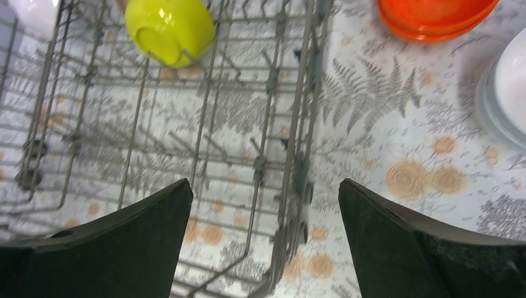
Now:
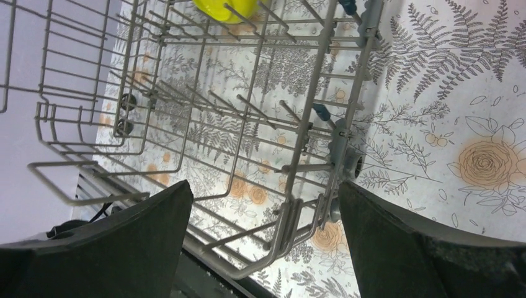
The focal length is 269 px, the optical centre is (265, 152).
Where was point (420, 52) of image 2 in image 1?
[346, 96]
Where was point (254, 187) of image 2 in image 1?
[207, 227]
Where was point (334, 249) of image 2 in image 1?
[297, 275]
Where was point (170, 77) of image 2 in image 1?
[95, 120]
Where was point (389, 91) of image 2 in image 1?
[326, 127]
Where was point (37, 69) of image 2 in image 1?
out of view
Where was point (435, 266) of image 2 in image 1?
on the gripper
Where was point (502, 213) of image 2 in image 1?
hidden
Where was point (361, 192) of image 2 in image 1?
on the gripper
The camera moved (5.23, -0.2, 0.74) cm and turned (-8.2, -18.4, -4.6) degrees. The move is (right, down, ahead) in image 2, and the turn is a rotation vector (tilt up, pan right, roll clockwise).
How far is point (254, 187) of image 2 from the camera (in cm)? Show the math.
Match in image 1: (207, 227)
Lens distortion: small
Corrected for the turn = (207, 227) rotated by (8.2, 18.4, 4.6) degrees = (291, 184)
Parallax in x = 291 − 254 = 37 px
Pixels from centre = 291 − 265 = 26 px
Depth = (focal length × move right − pixels from centre × move ahead) ÷ parallax = (269 × 5.23 − 26 × 0.74) ÷ 37 = (1406.87 − 19.24) ÷ 37 = 1387.63 ÷ 37 = 37.5 cm
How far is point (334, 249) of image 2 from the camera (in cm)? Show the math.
Match in image 1: (297, 275)
Lens distortion: small
Corrected for the turn = (297, 275) rotated by (8.2, 18.4, 4.6) degrees = (378, 245)
Parallax in x = 378 − 334 = 44 px
Pixels from centre = 378 − 265 = 113 px
Depth = (focal length × move right − pixels from centre × move ahead) ÷ parallax = (269 × 5.23 − 113 × 0.74) ÷ 44 = (1406.87 − 83.62) ÷ 44 = 1323.25 ÷ 44 = 30.1 cm
